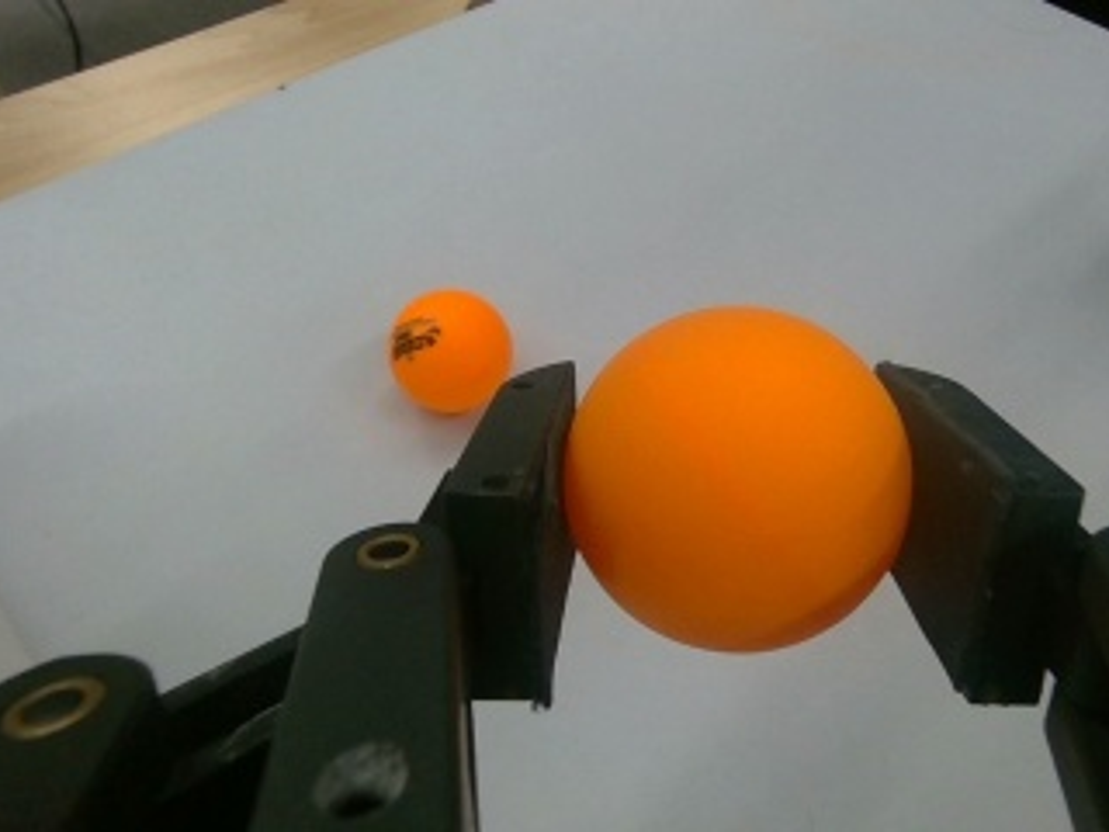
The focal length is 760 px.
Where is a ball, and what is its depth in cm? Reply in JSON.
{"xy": [452, 334], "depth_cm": 23.2}
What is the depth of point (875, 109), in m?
0.381
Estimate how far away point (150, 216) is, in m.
0.300
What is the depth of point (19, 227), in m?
0.292
